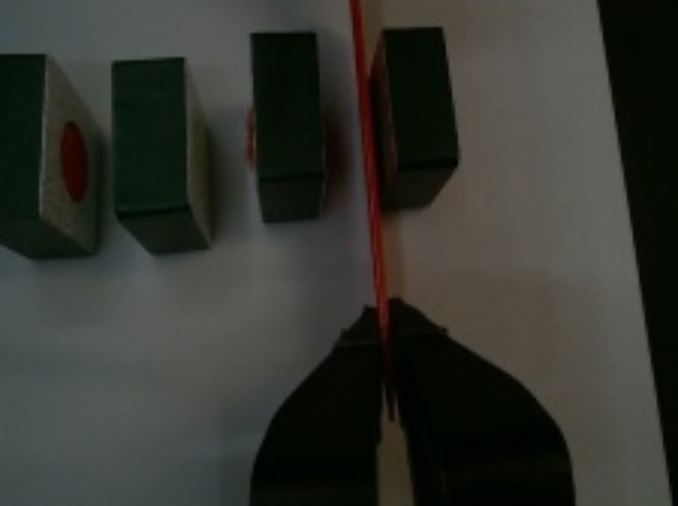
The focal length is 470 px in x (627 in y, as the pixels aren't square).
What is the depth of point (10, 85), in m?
0.123
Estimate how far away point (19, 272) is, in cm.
14.7
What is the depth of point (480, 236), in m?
0.168
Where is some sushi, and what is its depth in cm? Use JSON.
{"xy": [287, 128], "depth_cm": 12.8}
